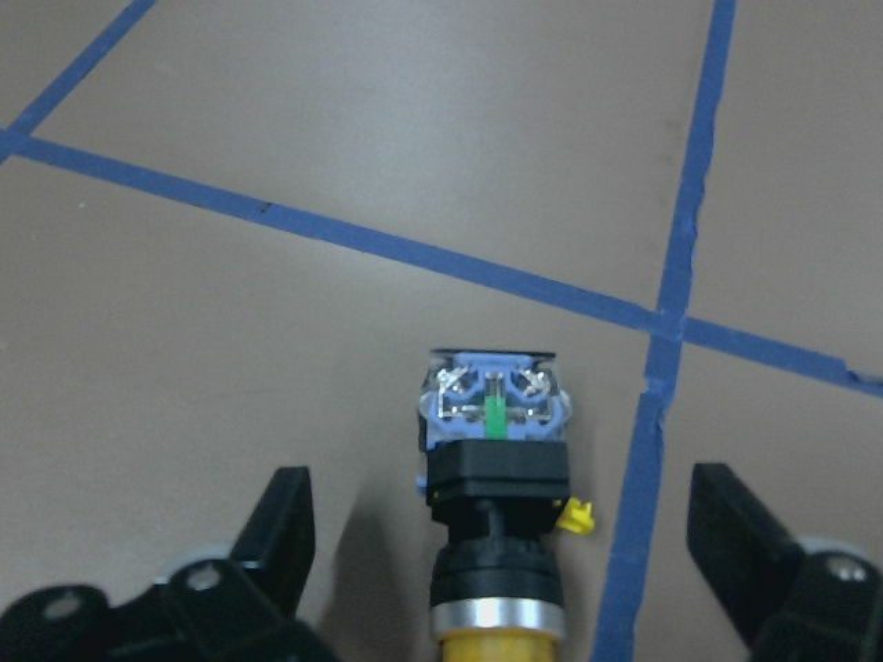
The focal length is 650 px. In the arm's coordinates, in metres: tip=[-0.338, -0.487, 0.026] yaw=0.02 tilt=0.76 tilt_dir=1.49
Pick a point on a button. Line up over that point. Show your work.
Button: pixel (494, 462)
Going straight down, the gripper lands at: (498, 485)
Error right in the image: about -0.003 m
Error up in the image: about 0.001 m
Image right, in the arm's axes = (cos(yaw), sin(yaw)) = (cos(0.02), sin(0.02)) = (1.000, 0.020)
Image up, in the arm's axes = (-sin(yaw), cos(yaw)) = (-0.020, 1.000)
Move = error right * image right + error up * image up = -0.003 * (1.000, 0.020) + 0.001 * (-0.020, 1.000) = (-0.003, 0.001) m
Goal = tip + move = (-0.338, -0.487) + (-0.003, 0.001) = (-0.341, -0.486) m
Length of the move = sqrt((-0.003)^2 + 0.001^2) = 0.003 m
Lined up before moving (within 0.02 m)? 0.003 < 0.02, so yes
